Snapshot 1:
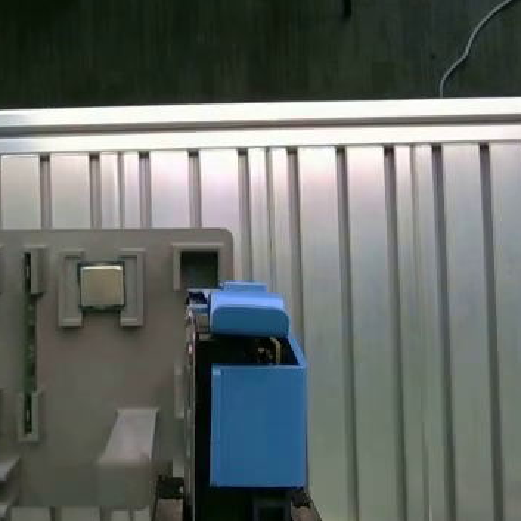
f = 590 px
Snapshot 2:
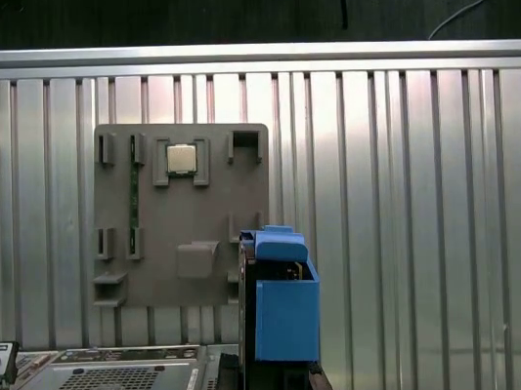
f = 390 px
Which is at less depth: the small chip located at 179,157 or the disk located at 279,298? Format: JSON {"value": "disk"}
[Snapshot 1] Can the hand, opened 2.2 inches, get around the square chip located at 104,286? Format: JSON {"value": true}
